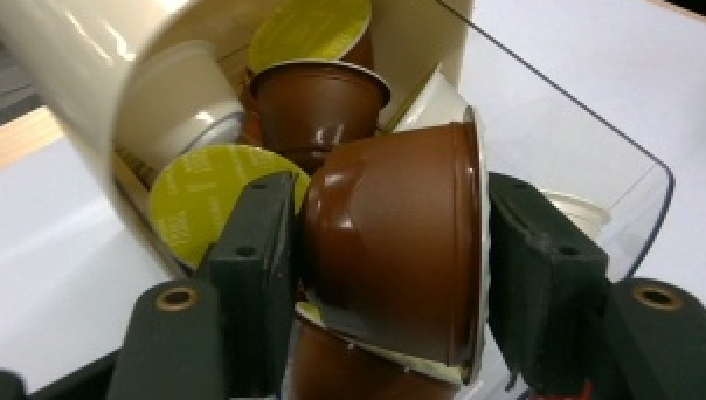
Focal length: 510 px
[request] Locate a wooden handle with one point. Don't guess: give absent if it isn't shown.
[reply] absent
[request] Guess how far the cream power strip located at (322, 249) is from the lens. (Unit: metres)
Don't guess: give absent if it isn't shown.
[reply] absent
[request] I'm checking: the yellow-green lid located at (209, 195) further than 0.08 meters from the camera? Answer yes or no. Don't guess: give absent if it isn't shown.
[reply] Yes.
[request] Checking: how far is the spot at pixel (361, 249) from my camera right now (metres)?
[reply] 0.087 meters.
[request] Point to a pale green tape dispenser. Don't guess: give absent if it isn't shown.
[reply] absent
[request] Range to the spot at pixel (435, 368) (metres)?
[reply] 0.121 meters.
[request] I want to know how far the brown coffee capsule located at (398, 235) is from the spot at pixel (305, 368). (Unit: metres)
Don't guess: give absent if it isn't shown.
[reply] 0.061 meters.
[request] Find a cream capsule dispenser. Give the pixel, then the depth in metres. Don't guess: give absent if it isn't shown.
[reply] (139, 24), 0.102 meters
